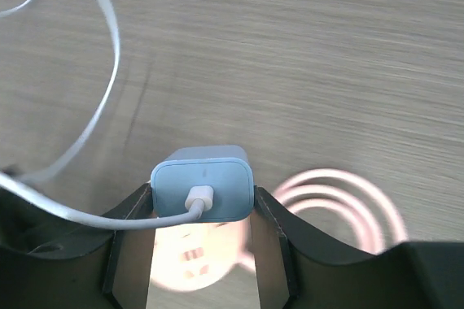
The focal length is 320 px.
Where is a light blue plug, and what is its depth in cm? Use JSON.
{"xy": [219, 167], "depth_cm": 12.9}
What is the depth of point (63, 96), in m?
0.340
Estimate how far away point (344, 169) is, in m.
0.270
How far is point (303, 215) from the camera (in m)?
0.271
